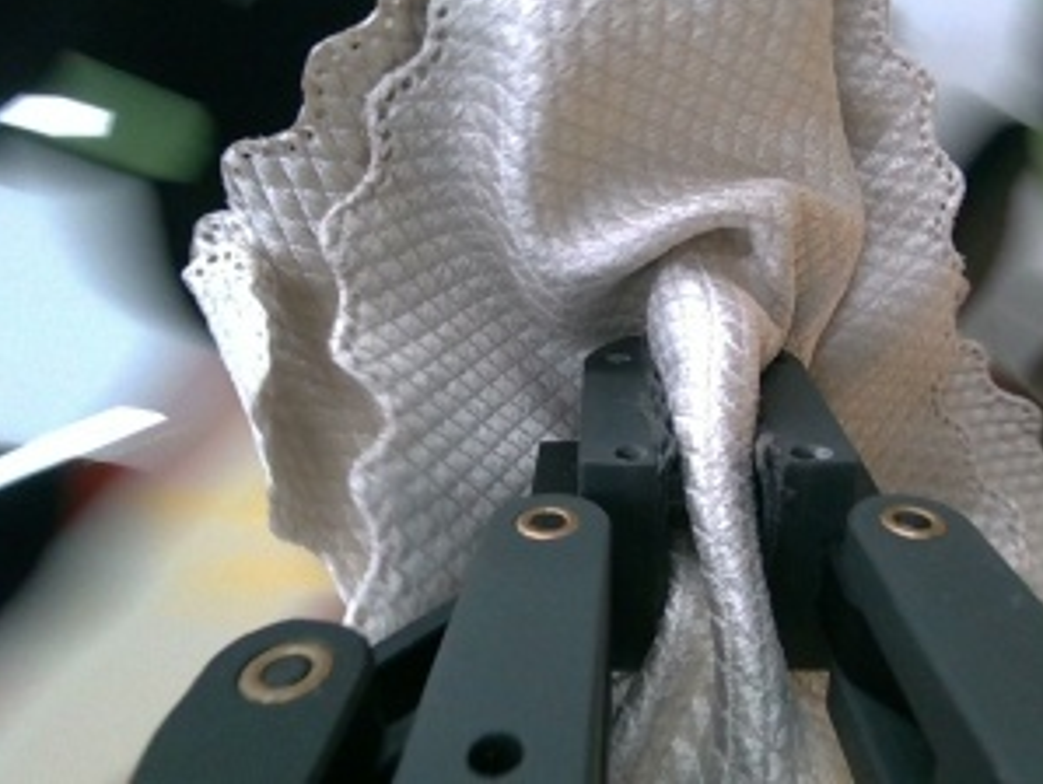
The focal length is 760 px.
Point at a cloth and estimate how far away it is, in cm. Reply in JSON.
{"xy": [582, 173], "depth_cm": 9.2}
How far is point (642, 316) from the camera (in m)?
0.099
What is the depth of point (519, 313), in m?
0.099
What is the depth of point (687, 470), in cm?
8.3
